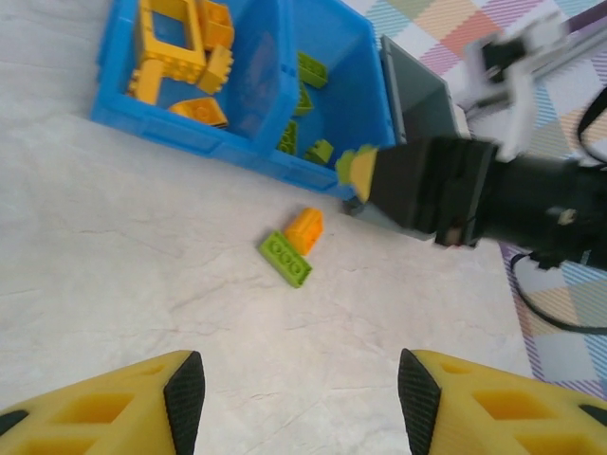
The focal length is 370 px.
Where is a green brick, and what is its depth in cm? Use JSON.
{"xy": [277, 250], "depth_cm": 41.3}
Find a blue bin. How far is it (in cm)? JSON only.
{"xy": [258, 100], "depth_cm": 37.7}
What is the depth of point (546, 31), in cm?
19.4
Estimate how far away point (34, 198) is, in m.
0.293
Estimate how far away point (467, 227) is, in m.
0.208
